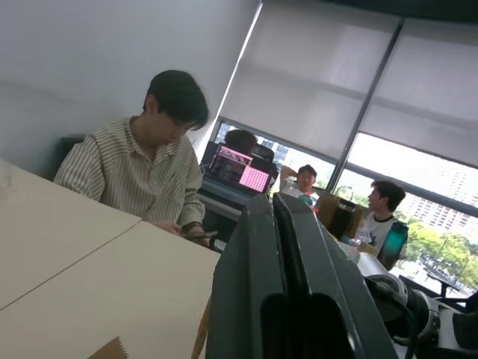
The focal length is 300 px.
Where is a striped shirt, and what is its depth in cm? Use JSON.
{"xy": [107, 168], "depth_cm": 92.2}
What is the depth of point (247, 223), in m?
0.074
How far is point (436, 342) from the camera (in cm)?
34.3
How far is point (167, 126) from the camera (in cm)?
93.2
